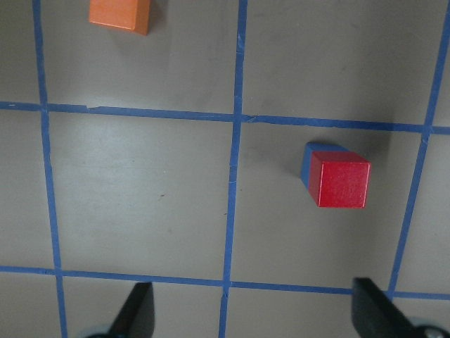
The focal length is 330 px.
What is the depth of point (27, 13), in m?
0.387
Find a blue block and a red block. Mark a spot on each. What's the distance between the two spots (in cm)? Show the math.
Blue block: pixel (311, 147), depth: about 39.6 cm
Red block: pixel (339, 174), depth: about 32.8 cm
Gap across the image: about 3.3 cm
Depth gap = 39.6 - 32.8 = 6.8 cm
Straight-line distance = sqrt(gap across the image^2 + depth gap^2) = sqrt(3.3^2 + 6.8^2) = 7.6 cm
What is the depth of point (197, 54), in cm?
39.5
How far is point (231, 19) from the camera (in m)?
0.383
